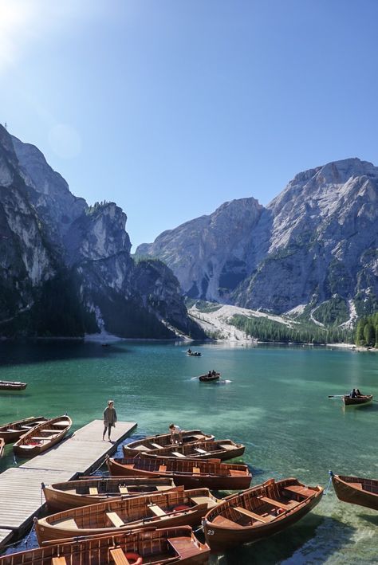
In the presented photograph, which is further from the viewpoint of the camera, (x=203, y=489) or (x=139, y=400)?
(x=139, y=400)

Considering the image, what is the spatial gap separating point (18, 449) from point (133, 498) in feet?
50.3

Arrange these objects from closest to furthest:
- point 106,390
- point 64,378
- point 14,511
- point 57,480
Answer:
point 14,511, point 57,480, point 106,390, point 64,378

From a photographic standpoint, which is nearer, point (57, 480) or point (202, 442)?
point (57, 480)

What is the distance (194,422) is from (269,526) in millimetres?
27526

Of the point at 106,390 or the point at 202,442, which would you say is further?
the point at 106,390

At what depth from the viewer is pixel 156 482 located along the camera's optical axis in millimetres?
22688

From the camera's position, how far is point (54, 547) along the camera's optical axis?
14508 mm

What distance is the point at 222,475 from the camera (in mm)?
24953

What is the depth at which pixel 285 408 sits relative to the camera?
55375 millimetres

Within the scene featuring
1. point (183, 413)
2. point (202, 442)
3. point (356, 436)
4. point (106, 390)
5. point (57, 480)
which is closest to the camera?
point (57, 480)

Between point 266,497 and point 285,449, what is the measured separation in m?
14.8

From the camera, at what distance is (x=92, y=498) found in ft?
64.6

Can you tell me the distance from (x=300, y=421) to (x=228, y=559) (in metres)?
31.7

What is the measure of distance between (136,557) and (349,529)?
39.4 feet

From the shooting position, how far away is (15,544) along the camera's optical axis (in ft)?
57.7

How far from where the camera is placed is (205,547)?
15.8 m

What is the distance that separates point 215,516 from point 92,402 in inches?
1564

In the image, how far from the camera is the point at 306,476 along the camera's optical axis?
28578 mm

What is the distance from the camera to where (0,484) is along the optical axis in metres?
22.8

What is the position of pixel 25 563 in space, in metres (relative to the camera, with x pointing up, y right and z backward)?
(-9.59, -5.58, -13.72)

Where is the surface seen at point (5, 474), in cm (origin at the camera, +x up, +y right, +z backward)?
(-1168, -1117, -2447)

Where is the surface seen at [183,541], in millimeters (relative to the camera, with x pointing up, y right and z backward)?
(-10461, -209, -16250)
